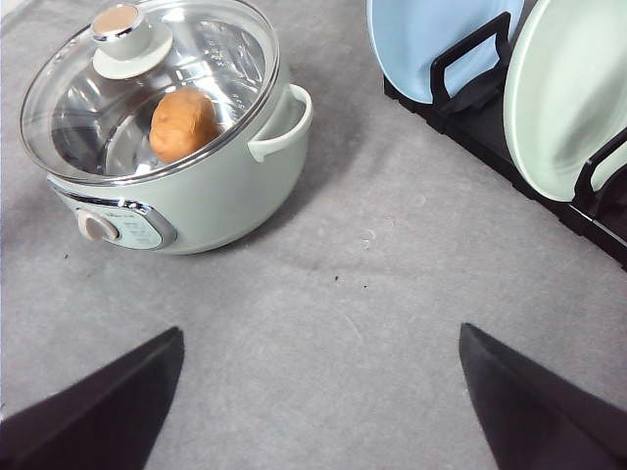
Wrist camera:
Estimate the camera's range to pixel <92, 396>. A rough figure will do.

9 centimeters

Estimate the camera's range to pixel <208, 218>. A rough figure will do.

39 centimeters

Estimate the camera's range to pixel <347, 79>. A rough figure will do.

56 centimeters

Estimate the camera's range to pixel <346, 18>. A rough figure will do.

63 centimeters

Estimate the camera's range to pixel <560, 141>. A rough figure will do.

40 centimeters

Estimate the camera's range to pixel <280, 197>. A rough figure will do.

43 centimeters

